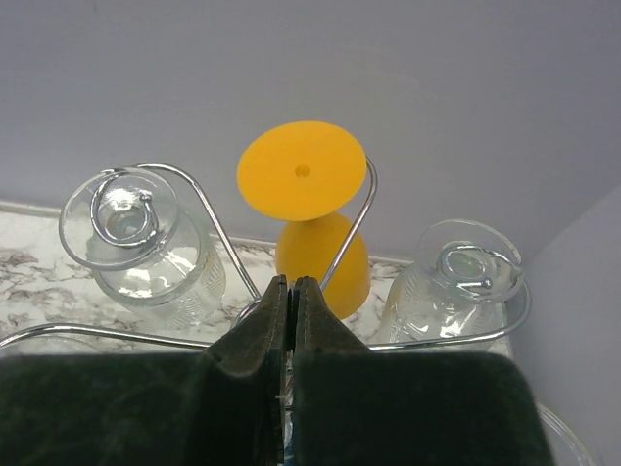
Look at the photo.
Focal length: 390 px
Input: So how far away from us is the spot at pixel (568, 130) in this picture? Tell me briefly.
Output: Around 36.7 cm.
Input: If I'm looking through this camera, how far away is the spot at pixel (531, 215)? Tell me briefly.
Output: It's about 47.9 cm away.
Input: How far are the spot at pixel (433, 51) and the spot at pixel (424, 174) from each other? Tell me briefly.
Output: Around 15.1 cm.
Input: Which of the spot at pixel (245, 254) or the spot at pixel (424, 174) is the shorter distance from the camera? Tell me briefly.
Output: Looks like the spot at pixel (424, 174).
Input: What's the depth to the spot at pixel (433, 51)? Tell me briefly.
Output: Around 31.9 cm.
